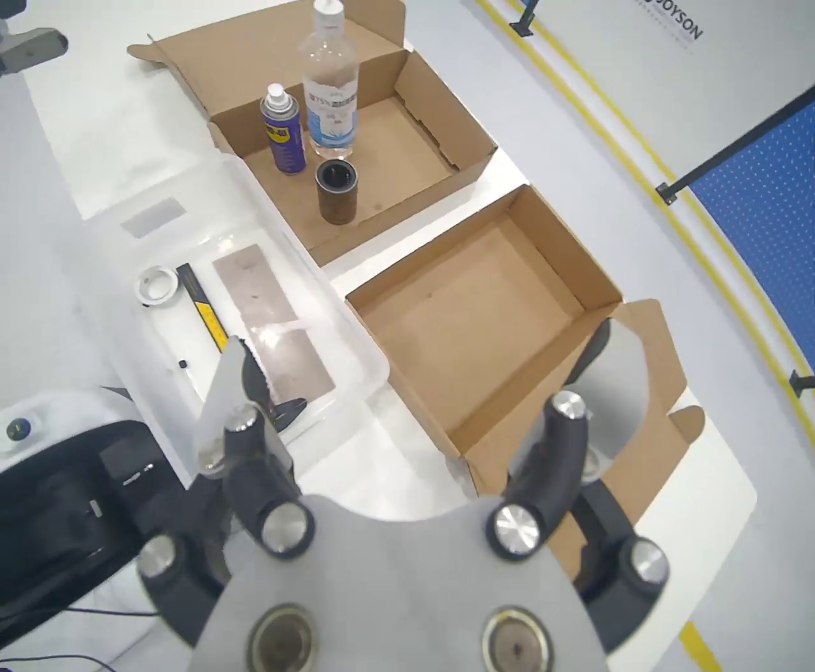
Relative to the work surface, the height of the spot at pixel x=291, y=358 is 0 millimetres.
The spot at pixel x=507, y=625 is 337 millimetres above the work surface.
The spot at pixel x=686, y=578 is 0 millimetres above the work surface.
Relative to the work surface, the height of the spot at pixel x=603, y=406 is 316 millimetres.
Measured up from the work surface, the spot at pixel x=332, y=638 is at 332 millimetres.
